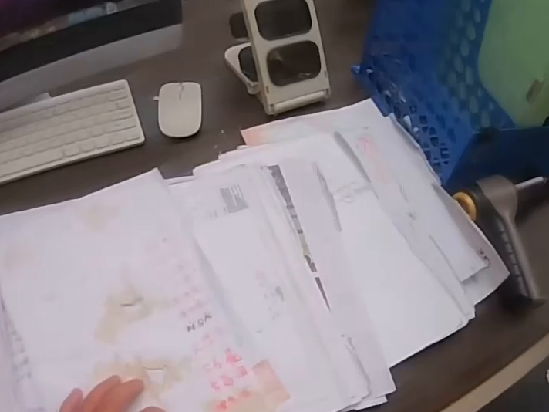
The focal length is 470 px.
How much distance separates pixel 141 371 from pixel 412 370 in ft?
0.89

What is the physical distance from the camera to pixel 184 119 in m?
0.61

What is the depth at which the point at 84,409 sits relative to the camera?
0.35 metres

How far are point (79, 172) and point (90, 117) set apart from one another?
91 millimetres

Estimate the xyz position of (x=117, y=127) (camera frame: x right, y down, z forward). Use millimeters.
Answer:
(-205, -109, 599)

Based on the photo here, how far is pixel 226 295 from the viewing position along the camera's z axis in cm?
46.8

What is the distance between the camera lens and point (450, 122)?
58.5 centimetres

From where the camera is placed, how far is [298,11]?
0.63 meters

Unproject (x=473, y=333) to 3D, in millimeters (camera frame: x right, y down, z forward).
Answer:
(230, 137, 490)

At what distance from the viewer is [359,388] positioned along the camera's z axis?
426mm

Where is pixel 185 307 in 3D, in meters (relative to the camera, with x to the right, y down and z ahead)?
(-0.088, 0.100, 0.457)

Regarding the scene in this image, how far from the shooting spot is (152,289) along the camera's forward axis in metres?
0.46

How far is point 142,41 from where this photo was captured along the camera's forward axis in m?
0.58

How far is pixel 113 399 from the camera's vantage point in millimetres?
370
